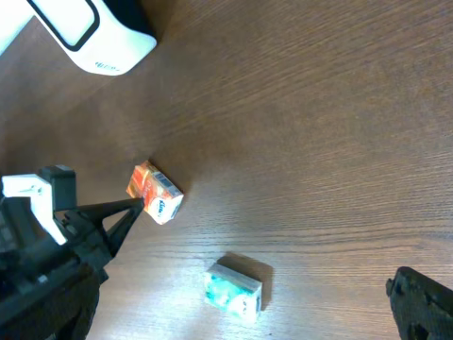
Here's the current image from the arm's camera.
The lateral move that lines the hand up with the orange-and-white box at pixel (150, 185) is thirteen centimetres to the left.
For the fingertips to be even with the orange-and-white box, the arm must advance twenty-nine centimetres.
